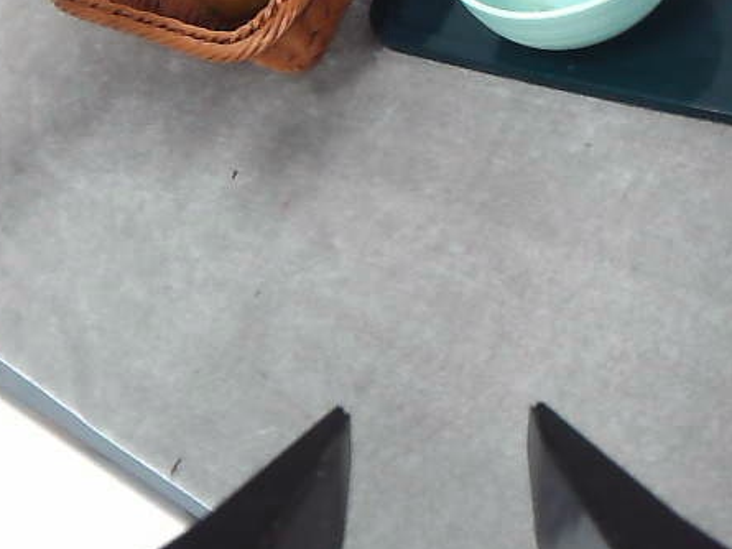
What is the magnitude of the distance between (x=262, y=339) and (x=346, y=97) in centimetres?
14.0

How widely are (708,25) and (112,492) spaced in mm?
363

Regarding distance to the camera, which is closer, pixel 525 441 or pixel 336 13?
pixel 525 441

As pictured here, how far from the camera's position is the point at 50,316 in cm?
44.9

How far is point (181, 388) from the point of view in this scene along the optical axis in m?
0.390

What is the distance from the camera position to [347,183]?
15.34 inches

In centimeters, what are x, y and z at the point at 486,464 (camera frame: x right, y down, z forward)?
(5.0, 7.9, 30.7)

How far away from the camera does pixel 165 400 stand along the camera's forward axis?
39.2 cm

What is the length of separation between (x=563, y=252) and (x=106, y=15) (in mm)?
287

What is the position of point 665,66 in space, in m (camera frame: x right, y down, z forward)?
(0.137, -0.096, 0.328)

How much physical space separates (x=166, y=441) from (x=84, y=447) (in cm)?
5.3

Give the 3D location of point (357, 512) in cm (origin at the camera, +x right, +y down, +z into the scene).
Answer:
(-0.3, 10.2, 32.5)

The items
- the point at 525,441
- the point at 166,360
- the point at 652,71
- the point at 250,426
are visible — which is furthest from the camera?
the point at 166,360

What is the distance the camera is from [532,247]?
330mm

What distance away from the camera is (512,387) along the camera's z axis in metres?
0.313

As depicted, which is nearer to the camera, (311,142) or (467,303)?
(467,303)

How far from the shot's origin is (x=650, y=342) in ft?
0.962

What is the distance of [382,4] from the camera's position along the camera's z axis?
1.374ft

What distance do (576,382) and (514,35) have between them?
0.157 metres

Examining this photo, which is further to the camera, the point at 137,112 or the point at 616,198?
the point at 137,112

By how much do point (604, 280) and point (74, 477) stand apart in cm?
28.4

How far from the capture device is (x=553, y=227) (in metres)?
0.329

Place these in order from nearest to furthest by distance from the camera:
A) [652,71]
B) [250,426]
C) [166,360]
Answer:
[652,71] → [250,426] → [166,360]
